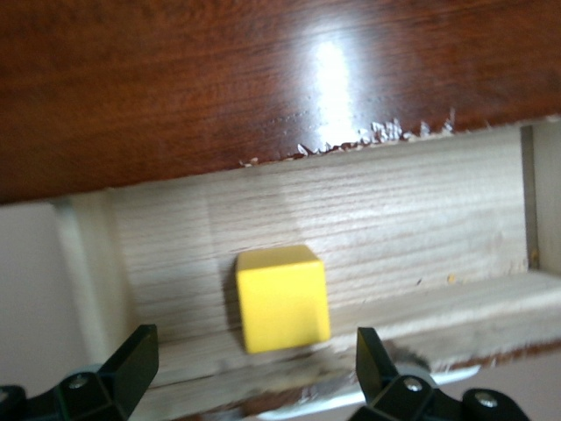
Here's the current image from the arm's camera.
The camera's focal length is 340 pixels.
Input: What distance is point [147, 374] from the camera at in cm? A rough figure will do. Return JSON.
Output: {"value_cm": 14}
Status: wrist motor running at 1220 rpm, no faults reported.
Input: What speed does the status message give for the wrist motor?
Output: 1220 rpm
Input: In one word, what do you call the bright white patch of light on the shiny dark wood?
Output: Glare
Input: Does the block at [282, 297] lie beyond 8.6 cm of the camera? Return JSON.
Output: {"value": true}
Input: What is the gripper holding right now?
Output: The gripper isn't holding anything; its jaws are open and empty.
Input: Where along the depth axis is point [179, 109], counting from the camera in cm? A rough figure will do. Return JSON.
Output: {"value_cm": 14}
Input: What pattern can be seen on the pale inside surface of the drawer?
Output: wood grain lines
